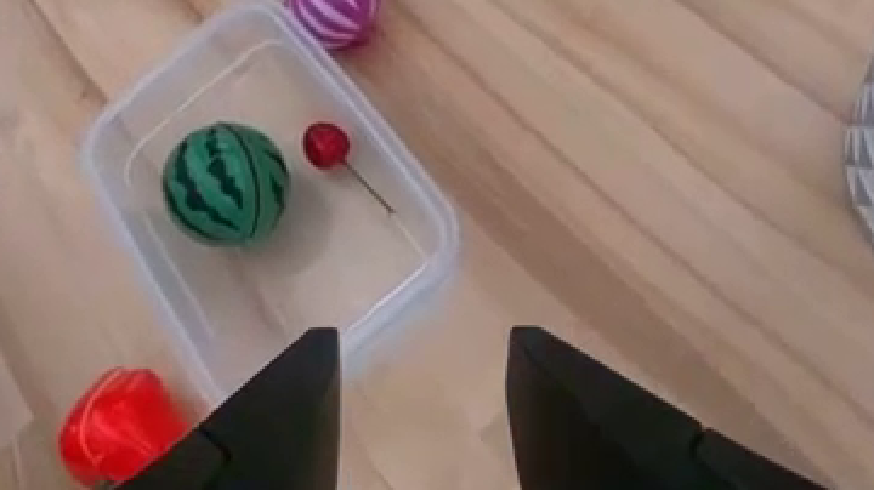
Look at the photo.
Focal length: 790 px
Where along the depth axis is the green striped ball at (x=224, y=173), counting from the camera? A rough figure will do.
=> roughly 0.37 meters
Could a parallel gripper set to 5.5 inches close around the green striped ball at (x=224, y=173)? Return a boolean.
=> true
